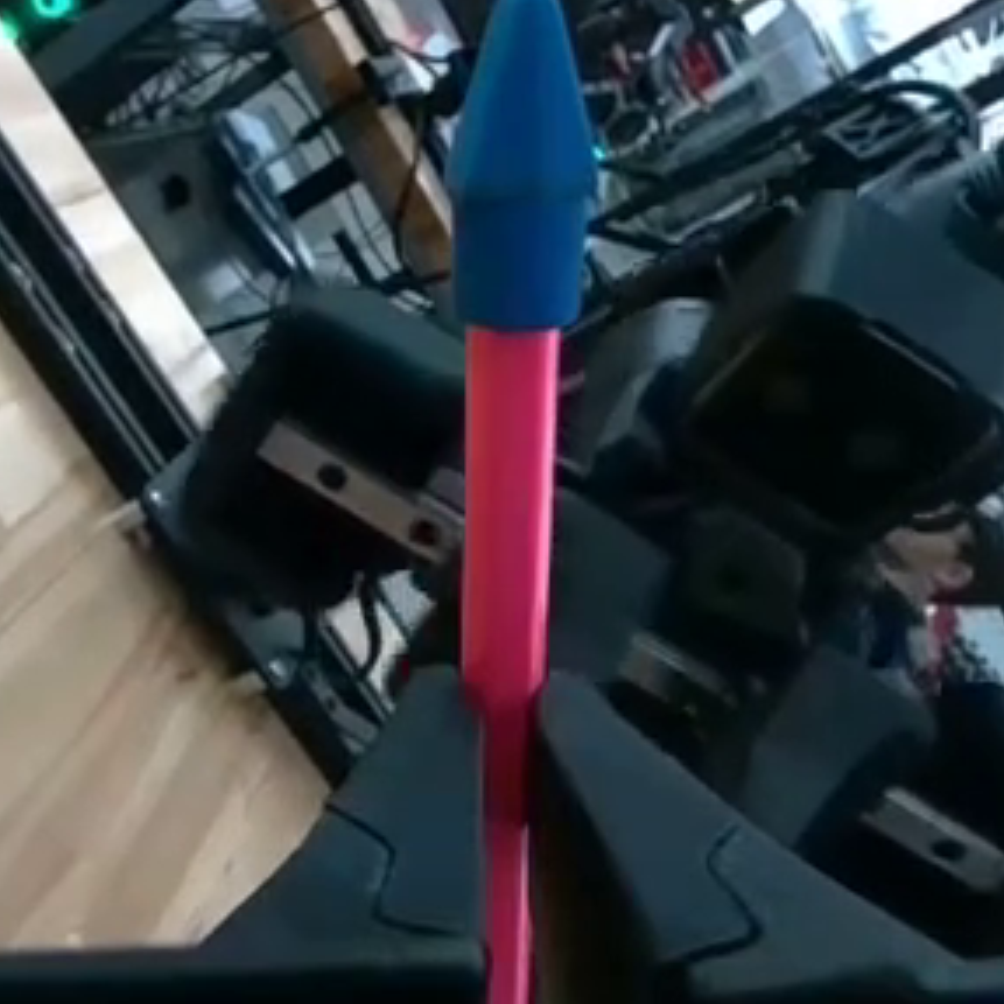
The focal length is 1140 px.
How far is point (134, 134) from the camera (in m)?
2.290
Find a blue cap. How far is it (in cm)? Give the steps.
Position in the image: (522, 159)
Opposite edges: (453, 155), (592, 155)
Apparent span = 592 - 453 = 139 px
Physical span ≈ 1.0 cm
Depth = focal length × physical span / apparent span = 1140 × 1.0 / 139 = 8.2 cm
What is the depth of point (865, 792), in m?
0.199
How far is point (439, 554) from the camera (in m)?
0.211
